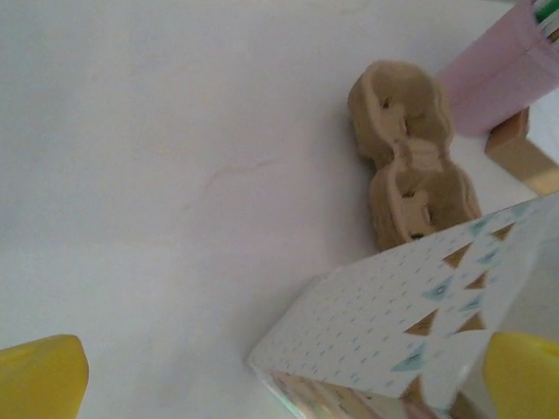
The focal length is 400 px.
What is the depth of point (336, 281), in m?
0.32
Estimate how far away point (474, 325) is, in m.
0.14
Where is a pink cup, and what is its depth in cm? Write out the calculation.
Position in the image: (512, 66)
Opposite edges: (484, 34), (536, 100)
Size in pixels = √((536 - 484)² + (100 - 34)²) = 84 px
Real size ≈ 9.6 cm
Depth = focal length × real size / size in pixels = 400 × 9.6 / 84 = 45.7 cm
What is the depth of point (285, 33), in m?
0.49
